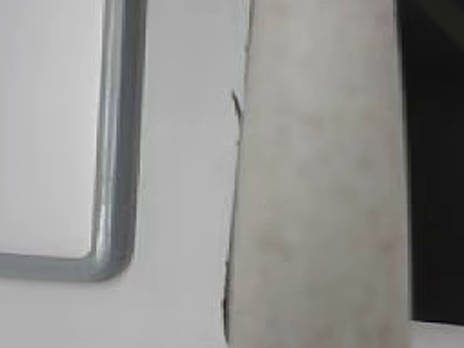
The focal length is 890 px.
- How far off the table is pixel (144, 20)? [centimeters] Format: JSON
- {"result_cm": 0.0}
